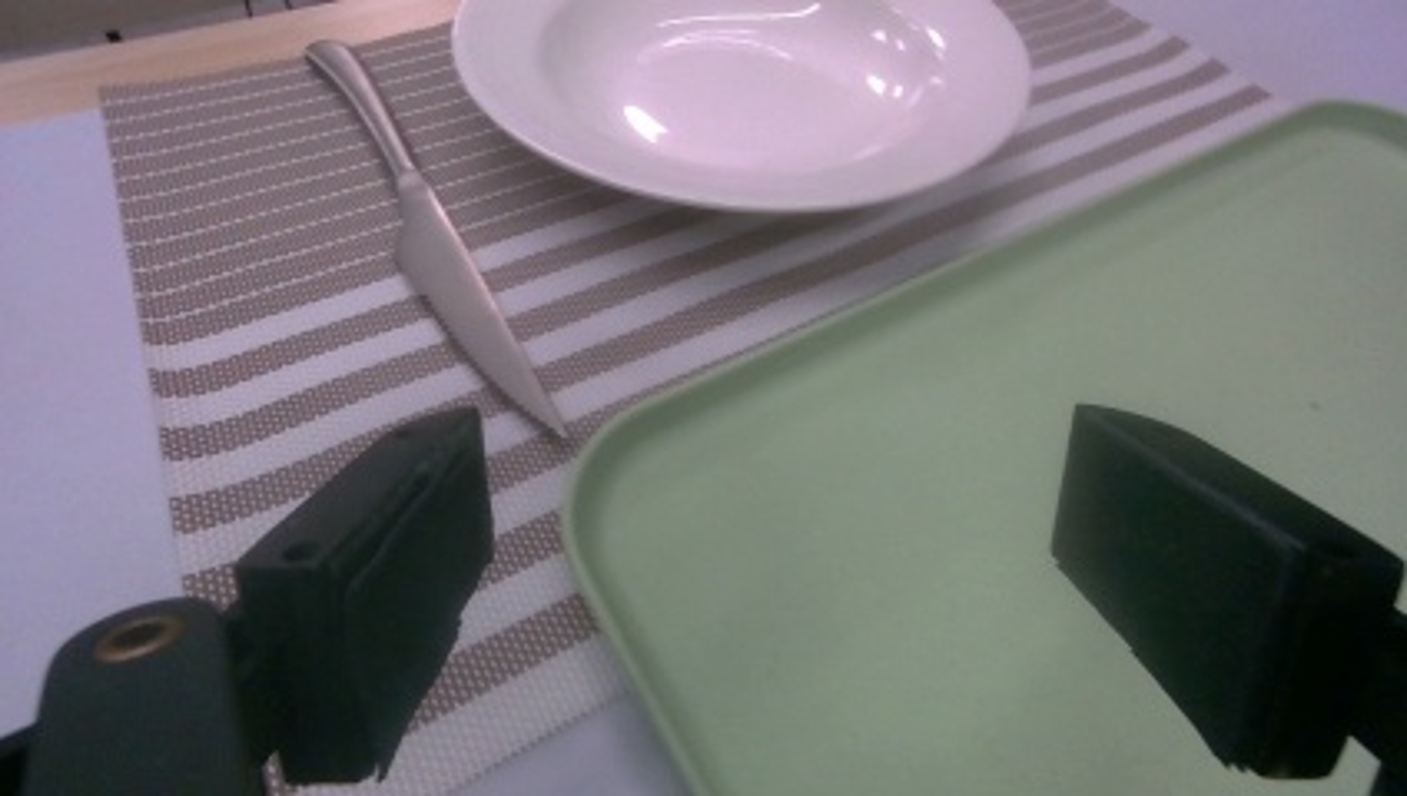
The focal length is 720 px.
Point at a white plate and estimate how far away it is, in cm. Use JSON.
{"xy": [715, 104], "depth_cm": 28.3}
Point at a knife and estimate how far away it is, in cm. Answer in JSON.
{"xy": [433, 257], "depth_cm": 22.9}
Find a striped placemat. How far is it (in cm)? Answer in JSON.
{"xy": [300, 353], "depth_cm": 20.5}
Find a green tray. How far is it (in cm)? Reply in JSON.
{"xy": [867, 651], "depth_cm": 16.1}
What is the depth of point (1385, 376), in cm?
22.2
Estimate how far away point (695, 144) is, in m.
0.266
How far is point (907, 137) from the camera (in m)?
0.247
